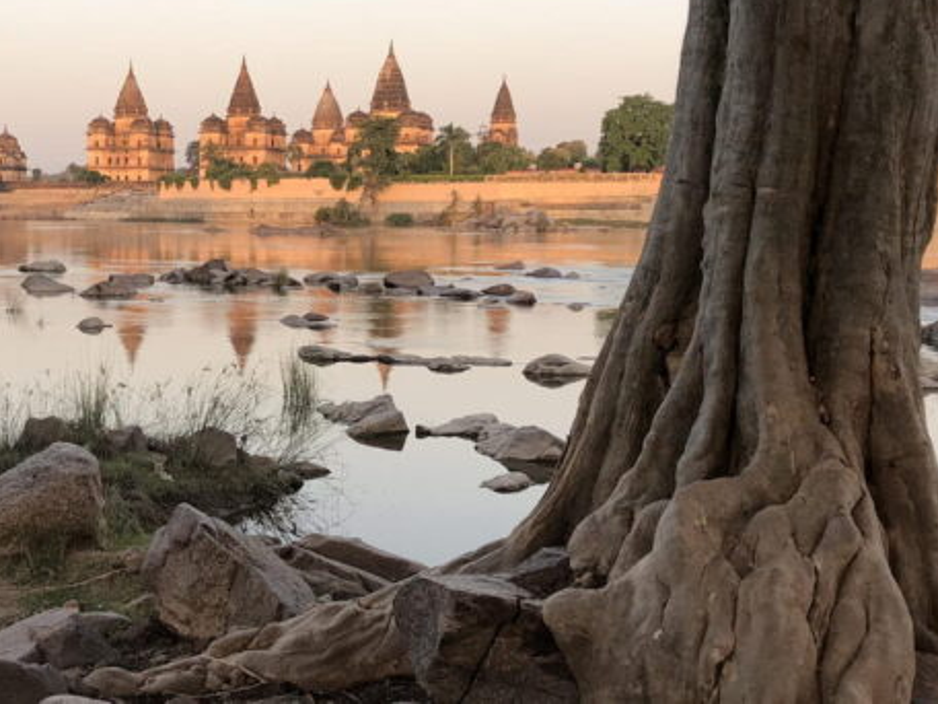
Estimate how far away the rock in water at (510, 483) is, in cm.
803.1
